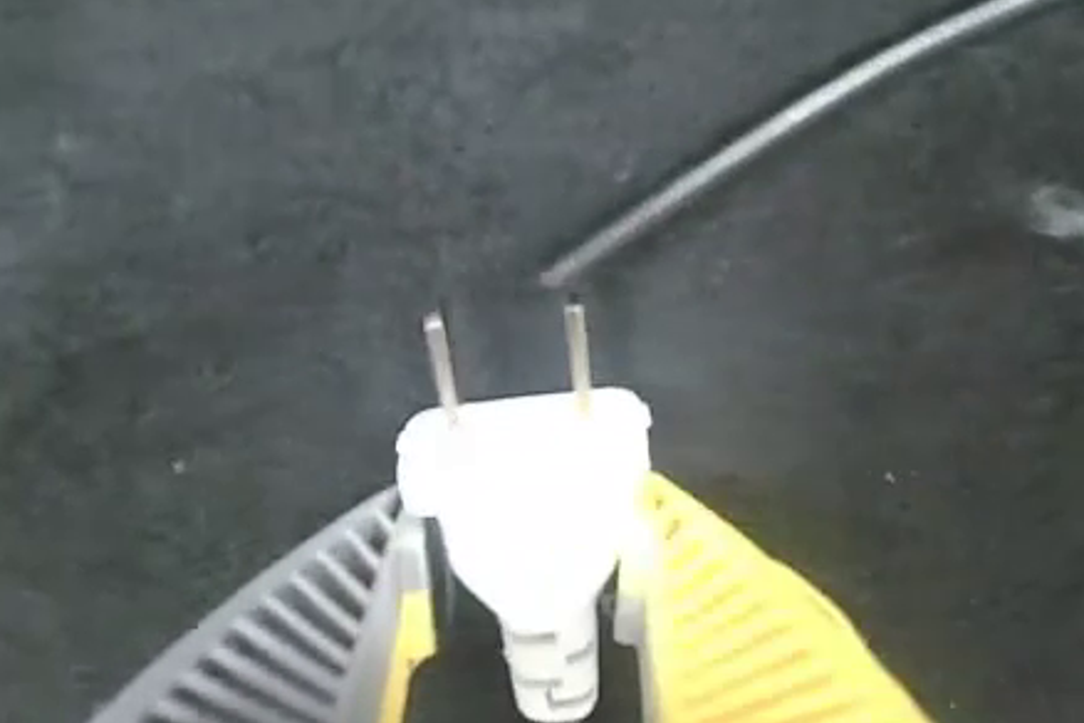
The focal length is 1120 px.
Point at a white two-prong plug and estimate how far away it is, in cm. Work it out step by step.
Pixel: (530, 481)
Edge pixels: (417, 513), (642, 513)
Apparent size = 642 - 417 = 225 px
Actual size ~ 2.4 cm
Depth = focal length * actual size / apparent size = 1120 * 2.4 / 225 = 11.9 cm
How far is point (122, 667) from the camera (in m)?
0.14
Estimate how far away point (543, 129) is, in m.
0.11
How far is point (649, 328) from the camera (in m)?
0.12
